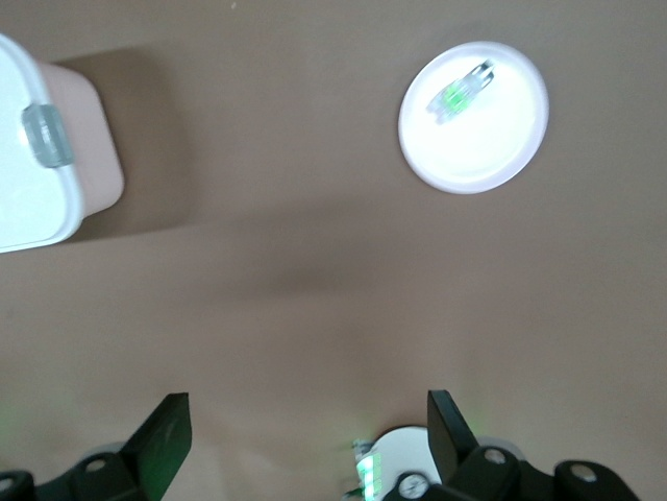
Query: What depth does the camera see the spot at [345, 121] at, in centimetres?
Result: approximately 55.3 centimetres
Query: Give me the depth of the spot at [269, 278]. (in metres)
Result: approximately 0.636 metres
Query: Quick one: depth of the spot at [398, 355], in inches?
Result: approximately 25.7 inches
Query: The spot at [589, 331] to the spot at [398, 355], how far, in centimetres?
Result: approximately 29.0 centimetres
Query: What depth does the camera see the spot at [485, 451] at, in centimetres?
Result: approximately 10.7 centimetres
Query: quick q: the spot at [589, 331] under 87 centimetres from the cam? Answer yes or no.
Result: yes
